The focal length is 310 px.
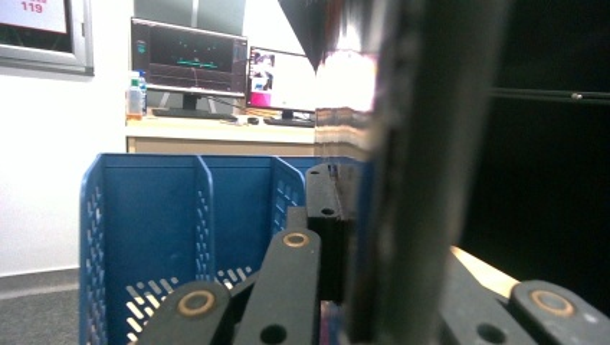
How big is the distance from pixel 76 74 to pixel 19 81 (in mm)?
175

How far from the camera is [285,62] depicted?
185.7 centimetres

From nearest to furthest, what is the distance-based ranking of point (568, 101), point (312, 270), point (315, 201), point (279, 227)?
1. point (312, 270)
2. point (315, 201)
3. point (279, 227)
4. point (568, 101)

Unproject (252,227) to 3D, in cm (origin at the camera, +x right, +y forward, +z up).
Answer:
(-6.0, 35.7, -6.4)

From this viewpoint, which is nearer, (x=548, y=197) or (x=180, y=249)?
(x=180, y=249)

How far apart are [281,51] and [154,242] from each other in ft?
5.610

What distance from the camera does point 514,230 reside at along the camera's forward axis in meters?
1.394

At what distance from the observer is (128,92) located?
129.2cm

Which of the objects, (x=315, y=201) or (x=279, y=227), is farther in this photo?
(x=279, y=227)

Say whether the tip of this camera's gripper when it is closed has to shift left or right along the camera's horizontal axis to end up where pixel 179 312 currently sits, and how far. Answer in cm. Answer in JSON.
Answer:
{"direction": "left", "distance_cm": 3.3}

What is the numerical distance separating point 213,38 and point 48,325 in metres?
1.490

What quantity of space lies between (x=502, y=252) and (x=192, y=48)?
1876mm

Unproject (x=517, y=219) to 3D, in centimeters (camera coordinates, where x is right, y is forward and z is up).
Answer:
(95.0, 138.1, -21.3)

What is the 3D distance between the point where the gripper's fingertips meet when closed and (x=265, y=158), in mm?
237

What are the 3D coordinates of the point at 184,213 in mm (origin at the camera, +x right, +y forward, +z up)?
(-121, 315, -43)

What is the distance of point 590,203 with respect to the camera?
1.120 metres

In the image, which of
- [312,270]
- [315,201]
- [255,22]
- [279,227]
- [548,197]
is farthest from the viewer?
[255,22]

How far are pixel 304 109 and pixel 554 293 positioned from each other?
77.45 inches

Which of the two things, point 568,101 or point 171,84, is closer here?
point 568,101

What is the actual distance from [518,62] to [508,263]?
89.5cm

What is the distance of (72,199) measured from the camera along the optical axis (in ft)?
4.177

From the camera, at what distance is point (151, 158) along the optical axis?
292 millimetres

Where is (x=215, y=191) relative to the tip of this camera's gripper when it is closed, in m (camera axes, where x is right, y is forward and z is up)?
(-0.105, 0.214, -0.015)

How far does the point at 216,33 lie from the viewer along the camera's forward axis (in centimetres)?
170.8

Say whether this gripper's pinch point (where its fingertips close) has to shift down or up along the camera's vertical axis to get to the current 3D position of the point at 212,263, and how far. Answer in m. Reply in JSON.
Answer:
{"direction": "down", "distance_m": 0.067}

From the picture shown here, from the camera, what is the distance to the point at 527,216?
1335mm

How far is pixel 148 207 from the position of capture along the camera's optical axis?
301mm
